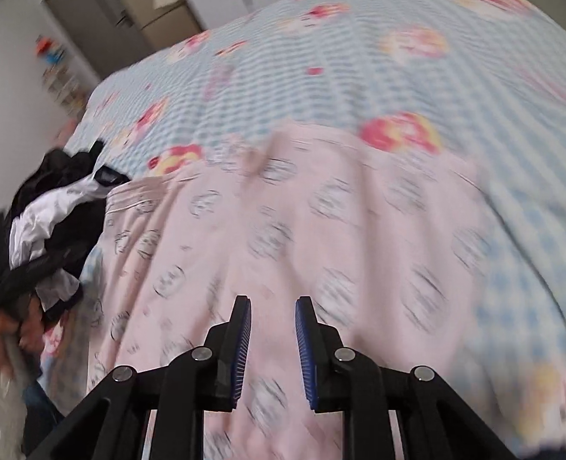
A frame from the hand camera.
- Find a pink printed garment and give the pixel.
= (315, 236)
